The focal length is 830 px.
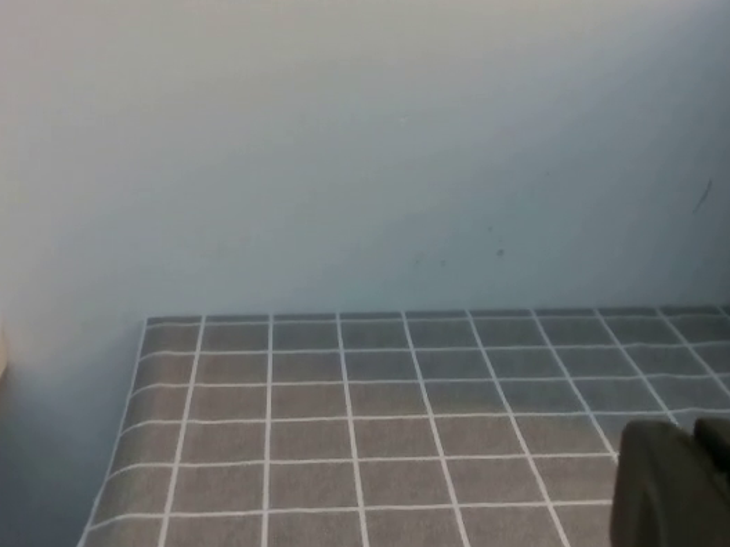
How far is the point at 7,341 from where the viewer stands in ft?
2.056

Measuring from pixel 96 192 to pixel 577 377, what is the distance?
1.174 ft

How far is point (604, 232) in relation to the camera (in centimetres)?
64.5

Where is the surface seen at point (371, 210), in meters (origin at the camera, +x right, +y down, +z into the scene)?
(0.005, -0.047, 0.617)

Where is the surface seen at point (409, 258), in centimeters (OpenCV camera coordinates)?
(3.4, -1.1, 63.6)

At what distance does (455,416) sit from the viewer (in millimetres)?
525

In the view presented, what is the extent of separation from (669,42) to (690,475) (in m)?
0.560

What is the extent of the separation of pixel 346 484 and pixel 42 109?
32.2 centimetres

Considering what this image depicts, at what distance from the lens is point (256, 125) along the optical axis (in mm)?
581

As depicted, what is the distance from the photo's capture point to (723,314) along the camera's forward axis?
26.18 inches

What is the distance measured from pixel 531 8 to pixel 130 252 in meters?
0.330

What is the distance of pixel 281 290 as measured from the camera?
635mm

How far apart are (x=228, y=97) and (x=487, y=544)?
0.335 meters

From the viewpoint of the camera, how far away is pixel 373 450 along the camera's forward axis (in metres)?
0.491

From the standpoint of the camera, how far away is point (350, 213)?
61.6cm

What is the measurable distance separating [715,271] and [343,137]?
31.8 cm

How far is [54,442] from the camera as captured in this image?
2.187ft

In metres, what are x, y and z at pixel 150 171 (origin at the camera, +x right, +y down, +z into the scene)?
(-0.151, -0.072, 0.586)
